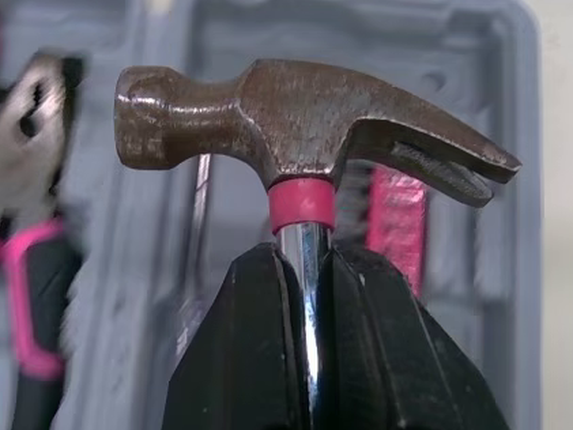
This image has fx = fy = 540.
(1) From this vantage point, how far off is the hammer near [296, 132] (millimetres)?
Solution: 100 millimetres
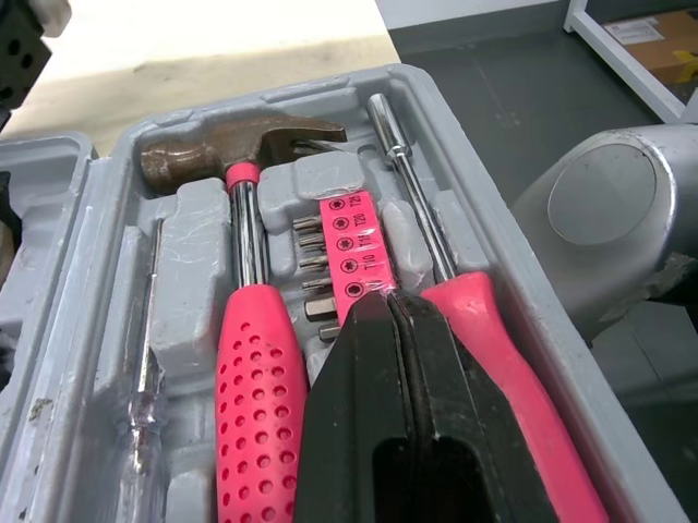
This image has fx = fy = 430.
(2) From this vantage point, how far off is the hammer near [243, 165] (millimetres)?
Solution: 136 millimetres
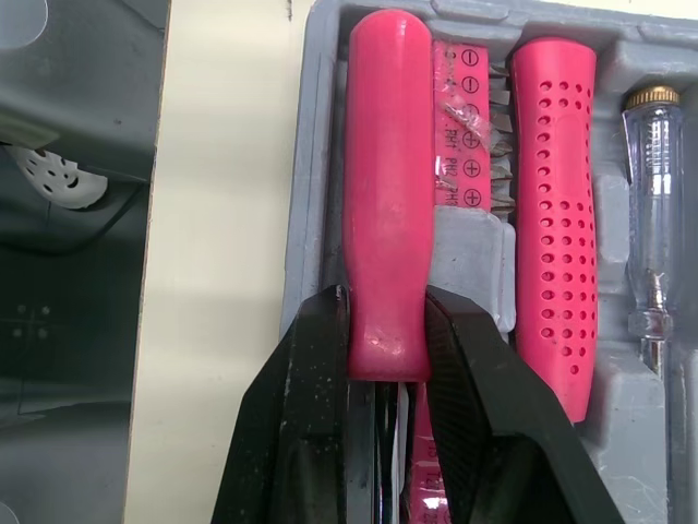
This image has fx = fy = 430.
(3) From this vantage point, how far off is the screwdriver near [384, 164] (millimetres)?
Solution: 93 millimetres
